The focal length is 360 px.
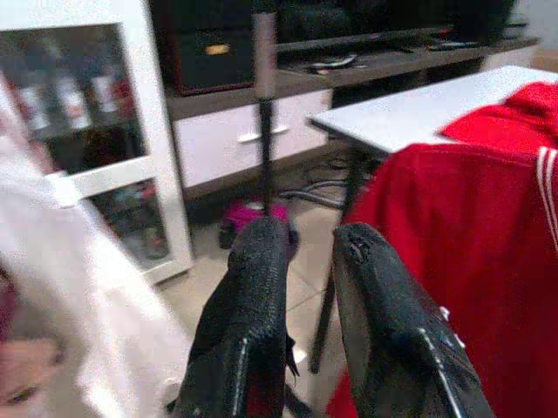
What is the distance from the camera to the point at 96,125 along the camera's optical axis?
0.836 metres

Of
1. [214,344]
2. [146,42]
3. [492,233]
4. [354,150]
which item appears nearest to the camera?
[214,344]

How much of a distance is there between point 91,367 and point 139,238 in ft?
2.355

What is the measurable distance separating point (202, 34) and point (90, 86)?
0.295 m

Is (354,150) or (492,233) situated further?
(354,150)

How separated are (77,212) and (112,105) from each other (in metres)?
0.654

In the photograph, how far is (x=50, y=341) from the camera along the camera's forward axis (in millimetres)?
309

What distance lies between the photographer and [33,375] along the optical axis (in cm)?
30.5

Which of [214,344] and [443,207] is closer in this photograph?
[214,344]

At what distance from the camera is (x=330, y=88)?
3.797 feet

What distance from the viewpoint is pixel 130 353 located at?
35.7 cm

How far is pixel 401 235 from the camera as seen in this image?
33.3 centimetres

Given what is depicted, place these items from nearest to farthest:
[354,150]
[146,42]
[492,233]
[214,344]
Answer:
[214,344] → [492,233] → [354,150] → [146,42]

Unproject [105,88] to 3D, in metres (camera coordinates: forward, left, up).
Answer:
(0.827, 0.412, 0.282)

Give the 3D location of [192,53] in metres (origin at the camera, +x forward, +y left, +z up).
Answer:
(0.889, 0.227, 0.390)

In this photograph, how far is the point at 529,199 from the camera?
251 millimetres

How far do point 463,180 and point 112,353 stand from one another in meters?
0.362

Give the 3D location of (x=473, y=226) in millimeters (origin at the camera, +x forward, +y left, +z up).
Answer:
(283, -152, -14)

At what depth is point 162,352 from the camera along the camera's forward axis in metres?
0.376

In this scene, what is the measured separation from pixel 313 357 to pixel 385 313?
911 millimetres

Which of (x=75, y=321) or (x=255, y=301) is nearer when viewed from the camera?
(x=255, y=301)

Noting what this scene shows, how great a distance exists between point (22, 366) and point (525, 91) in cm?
71.3

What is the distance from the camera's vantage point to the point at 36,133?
0.777m
